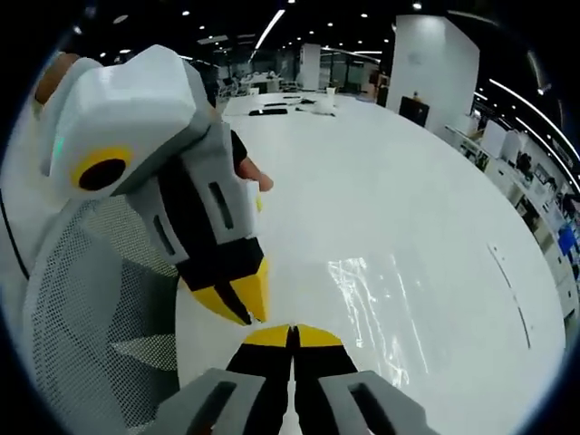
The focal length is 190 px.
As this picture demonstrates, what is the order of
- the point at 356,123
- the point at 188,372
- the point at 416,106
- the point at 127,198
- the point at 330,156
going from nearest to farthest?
the point at 127,198 → the point at 188,372 → the point at 330,156 → the point at 356,123 → the point at 416,106

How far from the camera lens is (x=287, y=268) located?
8.89 inches

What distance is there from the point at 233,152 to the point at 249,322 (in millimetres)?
119

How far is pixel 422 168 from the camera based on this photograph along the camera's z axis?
0.44 metres

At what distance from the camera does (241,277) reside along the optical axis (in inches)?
4.30

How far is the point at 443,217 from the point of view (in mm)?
298

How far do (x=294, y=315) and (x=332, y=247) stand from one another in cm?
10.3

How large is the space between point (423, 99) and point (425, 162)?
6.999 feet

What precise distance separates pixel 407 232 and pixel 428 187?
0.21 m

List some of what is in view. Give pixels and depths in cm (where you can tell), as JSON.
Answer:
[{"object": "white table", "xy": [362, 163], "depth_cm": 41.1}, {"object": "clear resealable bag", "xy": [381, 308]}]

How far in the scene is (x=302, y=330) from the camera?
0.309 feet

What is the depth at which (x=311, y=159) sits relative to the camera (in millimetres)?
411

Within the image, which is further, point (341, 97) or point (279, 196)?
point (341, 97)

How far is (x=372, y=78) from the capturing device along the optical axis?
3.62m

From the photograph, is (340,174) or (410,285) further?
(340,174)

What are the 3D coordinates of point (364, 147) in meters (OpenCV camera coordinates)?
(0.213, -0.244, 0.485)

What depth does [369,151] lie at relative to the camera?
0.46 m

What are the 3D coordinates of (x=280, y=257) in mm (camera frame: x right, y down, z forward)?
(-13, 33, 236)
